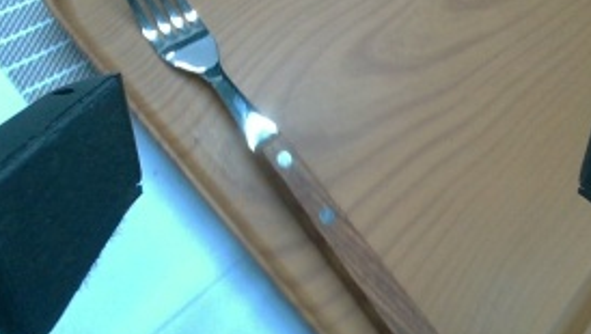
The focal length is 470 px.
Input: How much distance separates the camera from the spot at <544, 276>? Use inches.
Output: Approximately 7.7in.
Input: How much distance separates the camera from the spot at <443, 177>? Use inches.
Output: Approximately 8.0in.
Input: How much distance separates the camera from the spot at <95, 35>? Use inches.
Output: Approximately 7.8in.
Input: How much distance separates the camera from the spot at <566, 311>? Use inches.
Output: Approximately 7.5in.
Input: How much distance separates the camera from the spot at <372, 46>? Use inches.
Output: Approximately 8.7in.
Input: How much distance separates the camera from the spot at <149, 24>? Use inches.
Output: Approximately 8.0in.
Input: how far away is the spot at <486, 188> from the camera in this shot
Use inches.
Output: Approximately 8.1in.
